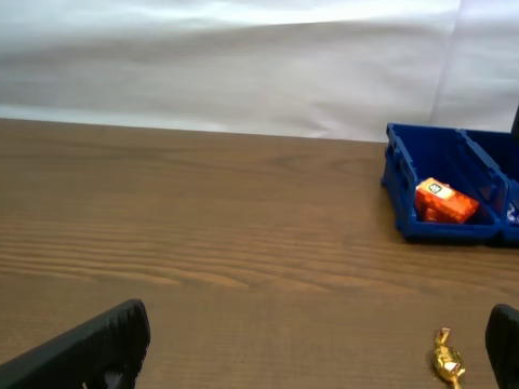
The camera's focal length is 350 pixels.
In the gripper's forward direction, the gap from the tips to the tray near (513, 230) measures 25.1 cm.
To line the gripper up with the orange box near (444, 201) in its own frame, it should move 13.0 cm to the right and 10.3 cm down.
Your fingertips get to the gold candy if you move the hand 9.4 cm to the right, 15.4 cm down and 11.6 cm forward.
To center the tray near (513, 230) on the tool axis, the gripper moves 19.5 cm to the right and 12.1 cm down.
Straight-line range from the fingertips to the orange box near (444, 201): 32.4 cm.
